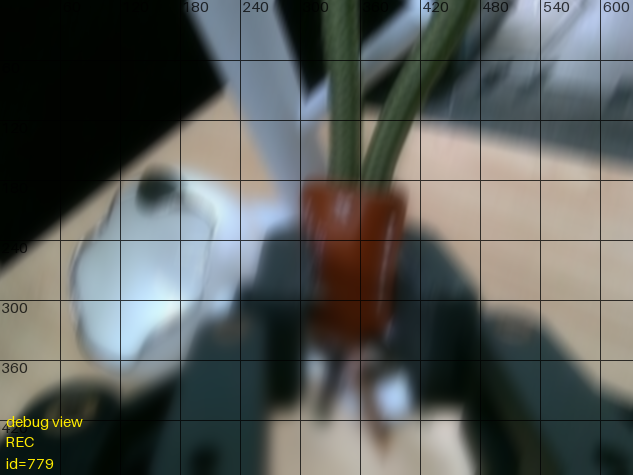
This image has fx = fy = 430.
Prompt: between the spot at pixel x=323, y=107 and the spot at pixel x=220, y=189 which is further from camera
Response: the spot at pixel x=220, y=189

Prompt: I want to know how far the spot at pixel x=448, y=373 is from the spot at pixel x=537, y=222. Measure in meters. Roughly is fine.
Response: approximately 0.27 metres

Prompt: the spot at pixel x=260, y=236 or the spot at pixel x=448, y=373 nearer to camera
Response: the spot at pixel x=448, y=373

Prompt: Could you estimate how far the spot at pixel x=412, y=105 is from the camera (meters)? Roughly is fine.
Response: approximately 0.08 metres

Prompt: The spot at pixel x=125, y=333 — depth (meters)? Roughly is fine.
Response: approximately 0.30 metres

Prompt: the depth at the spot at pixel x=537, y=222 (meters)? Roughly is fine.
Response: approximately 0.31 metres

